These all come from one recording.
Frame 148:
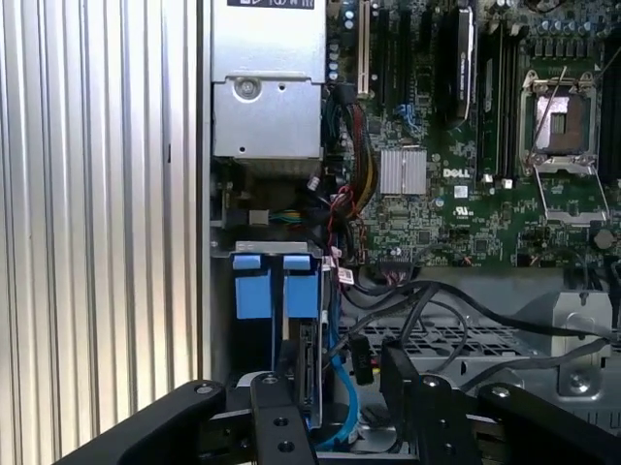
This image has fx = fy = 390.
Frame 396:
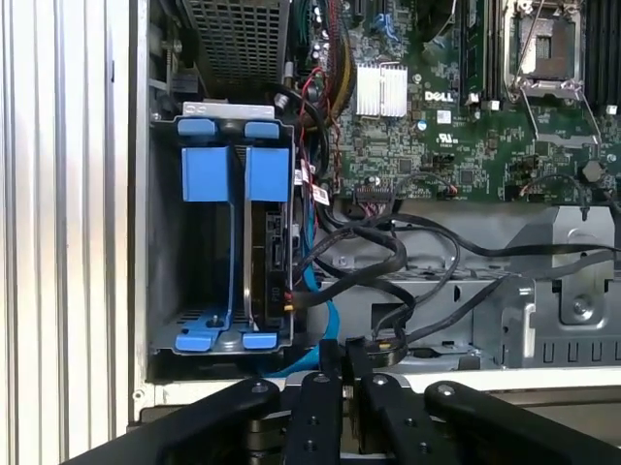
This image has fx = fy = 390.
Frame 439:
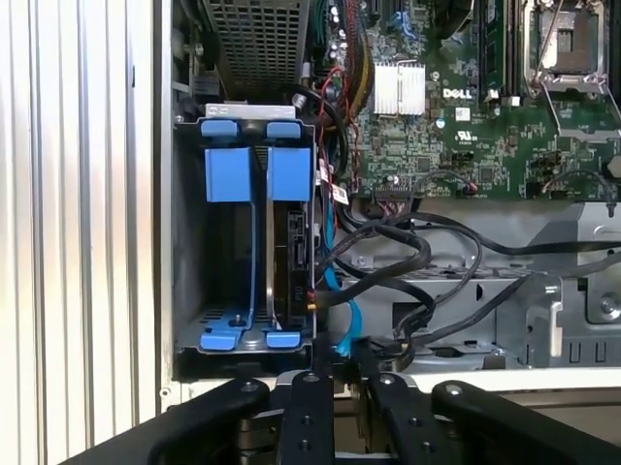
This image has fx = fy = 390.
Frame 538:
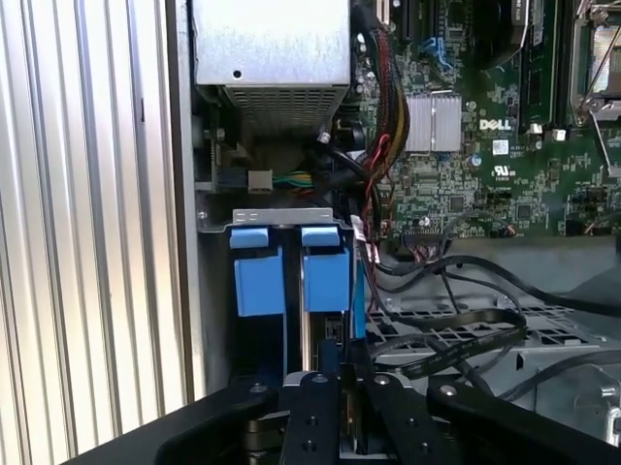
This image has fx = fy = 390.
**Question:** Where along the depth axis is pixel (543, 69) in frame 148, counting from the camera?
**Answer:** 14.7 inches

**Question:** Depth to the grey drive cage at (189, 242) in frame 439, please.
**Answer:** 8.9 inches

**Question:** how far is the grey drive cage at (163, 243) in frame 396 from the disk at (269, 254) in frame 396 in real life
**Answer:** 2.5 inches

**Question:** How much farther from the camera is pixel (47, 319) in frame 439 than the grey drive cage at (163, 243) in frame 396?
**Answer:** 4.2 inches

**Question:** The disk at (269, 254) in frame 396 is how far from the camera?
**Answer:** 7.8 inches

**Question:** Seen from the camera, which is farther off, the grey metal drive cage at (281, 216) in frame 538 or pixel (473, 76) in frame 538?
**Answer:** pixel (473, 76) in frame 538

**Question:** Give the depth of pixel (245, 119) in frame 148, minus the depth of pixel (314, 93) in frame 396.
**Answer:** -3.0 inches

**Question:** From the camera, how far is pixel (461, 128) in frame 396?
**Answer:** 13.6 inches

